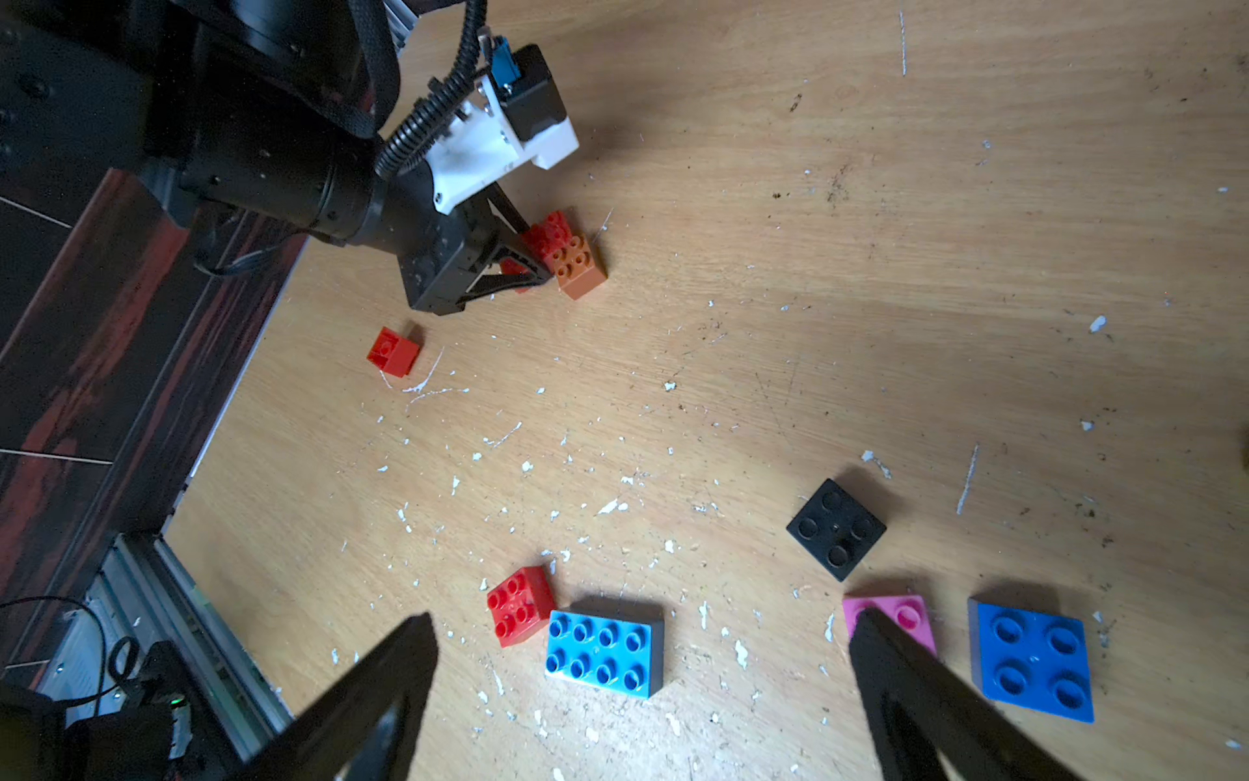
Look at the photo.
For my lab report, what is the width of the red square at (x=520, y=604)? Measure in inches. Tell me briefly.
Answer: A gripper closing on the red square at (x=520, y=604) needs an opening of about 1.5 in.
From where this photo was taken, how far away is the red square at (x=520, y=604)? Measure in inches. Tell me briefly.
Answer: The z-distance from the camera to the red square at (x=520, y=604) is 10.3 in.
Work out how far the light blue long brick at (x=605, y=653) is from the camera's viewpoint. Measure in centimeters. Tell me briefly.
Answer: In camera coordinates, the light blue long brick at (x=605, y=653) has a depth of 23.2 cm.
